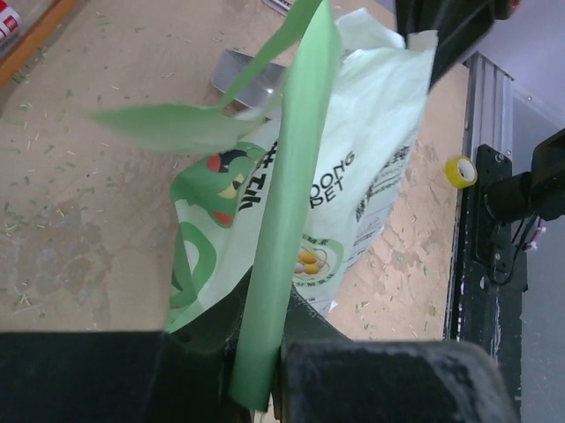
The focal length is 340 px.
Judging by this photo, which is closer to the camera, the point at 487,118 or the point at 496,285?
the point at 496,285

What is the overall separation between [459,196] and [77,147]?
1.646 ft

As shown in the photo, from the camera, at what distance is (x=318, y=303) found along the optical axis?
0.706 feet

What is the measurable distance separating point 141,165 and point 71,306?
0.14 meters

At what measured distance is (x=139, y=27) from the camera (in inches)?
14.52

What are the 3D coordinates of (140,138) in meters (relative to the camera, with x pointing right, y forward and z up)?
(-0.142, 0.331, 0.073)

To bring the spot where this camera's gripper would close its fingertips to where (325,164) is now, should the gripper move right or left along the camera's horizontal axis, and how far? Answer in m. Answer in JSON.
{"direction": "right", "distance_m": 0.025}

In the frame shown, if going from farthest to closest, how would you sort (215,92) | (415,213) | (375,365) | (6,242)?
1. (415,213)
2. (215,92)
3. (6,242)
4. (375,365)

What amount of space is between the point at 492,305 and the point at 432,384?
527 mm

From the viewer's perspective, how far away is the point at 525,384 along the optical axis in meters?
0.45

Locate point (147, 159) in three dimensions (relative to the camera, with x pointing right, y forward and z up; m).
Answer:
(-0.136, 0.335, 0.054)

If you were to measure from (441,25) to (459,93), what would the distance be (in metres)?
0.43

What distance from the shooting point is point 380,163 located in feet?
0.57

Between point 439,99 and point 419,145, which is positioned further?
point 439,99

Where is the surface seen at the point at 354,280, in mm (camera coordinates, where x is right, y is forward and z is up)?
(78, 396, -76)

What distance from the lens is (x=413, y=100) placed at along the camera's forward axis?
175 mm

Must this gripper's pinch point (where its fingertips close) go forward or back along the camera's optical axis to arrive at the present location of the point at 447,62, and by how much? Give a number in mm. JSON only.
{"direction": "forward", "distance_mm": 85}

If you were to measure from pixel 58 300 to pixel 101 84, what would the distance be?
0.21 m

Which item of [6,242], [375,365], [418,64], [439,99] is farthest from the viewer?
[439,99]

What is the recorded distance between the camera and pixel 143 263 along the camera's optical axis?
30.8 centimetres

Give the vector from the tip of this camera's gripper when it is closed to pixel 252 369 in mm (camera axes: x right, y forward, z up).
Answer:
(1, -79, -7)

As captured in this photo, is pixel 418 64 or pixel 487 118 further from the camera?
pixel 487 118

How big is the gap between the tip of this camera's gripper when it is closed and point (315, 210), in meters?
0.04

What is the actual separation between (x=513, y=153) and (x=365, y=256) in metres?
0.38

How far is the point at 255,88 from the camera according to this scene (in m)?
0.40

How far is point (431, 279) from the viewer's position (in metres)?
0.44

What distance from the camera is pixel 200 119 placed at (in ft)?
1.18
